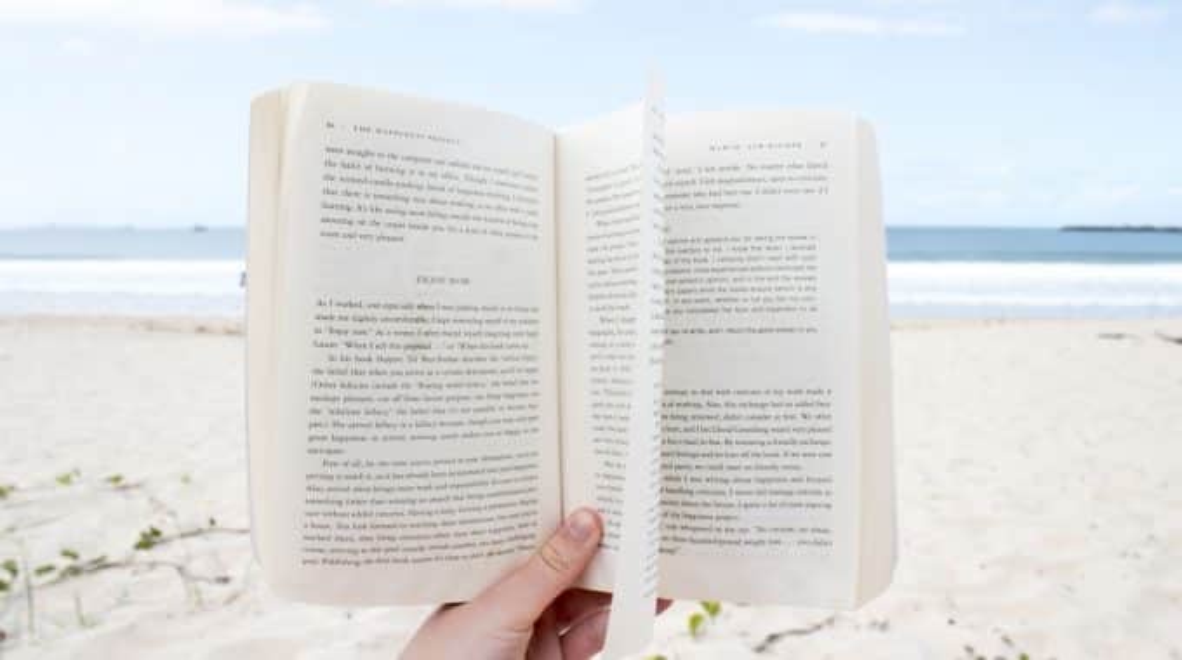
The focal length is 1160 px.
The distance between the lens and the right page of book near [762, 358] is 18.4 inches.
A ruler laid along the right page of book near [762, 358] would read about 7.8 inches.
